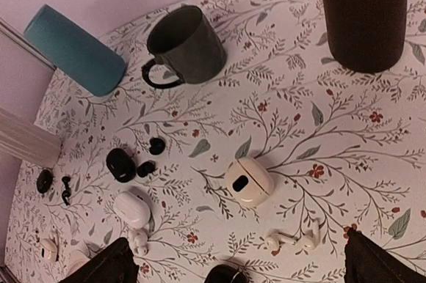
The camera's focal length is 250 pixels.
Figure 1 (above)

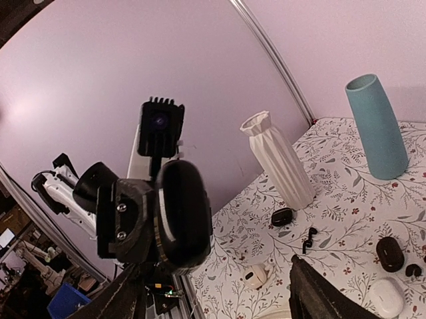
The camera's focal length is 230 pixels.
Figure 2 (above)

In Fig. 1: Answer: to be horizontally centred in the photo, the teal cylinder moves right.
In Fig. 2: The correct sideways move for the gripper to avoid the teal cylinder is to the left.
